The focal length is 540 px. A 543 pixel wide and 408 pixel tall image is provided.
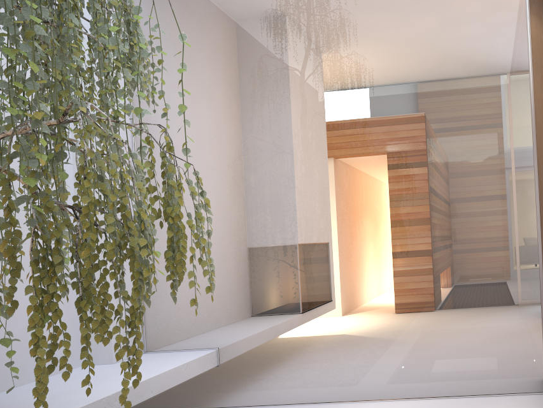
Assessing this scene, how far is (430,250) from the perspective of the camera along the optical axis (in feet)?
10.5

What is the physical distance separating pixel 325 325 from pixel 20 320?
159 centimetres

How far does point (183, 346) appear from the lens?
3.77 m

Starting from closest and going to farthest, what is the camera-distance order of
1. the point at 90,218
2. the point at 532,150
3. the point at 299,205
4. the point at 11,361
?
the point at 90,218 < the point at 11,361 < the point at 532,150 < the point at 299,205

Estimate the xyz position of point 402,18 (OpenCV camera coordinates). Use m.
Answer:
(0.77, -1.16, 3.34)

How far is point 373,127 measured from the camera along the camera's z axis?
3.37m

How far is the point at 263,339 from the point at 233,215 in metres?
0.82

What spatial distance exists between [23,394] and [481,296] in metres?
2.42

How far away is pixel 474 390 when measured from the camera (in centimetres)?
303

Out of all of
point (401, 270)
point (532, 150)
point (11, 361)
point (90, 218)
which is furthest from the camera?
point (401, 270)

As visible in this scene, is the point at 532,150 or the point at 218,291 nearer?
the point at 532,150

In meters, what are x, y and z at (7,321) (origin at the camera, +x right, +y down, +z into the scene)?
(-1.27, 0.61, 3.25)

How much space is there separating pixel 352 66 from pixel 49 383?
241cm

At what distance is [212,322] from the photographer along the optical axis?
3705 mm

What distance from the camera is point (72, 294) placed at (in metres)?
3.66

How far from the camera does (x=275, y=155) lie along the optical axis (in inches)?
142

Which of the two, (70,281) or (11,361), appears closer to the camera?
(11,361)

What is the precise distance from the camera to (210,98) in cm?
380

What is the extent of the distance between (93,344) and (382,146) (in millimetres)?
2097

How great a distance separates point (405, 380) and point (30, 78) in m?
2.57

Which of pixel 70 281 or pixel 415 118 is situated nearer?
pixel 415 118

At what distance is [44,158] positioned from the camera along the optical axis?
1475mm

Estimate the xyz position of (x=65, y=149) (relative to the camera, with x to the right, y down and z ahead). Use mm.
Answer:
(-653, -173, 2107)
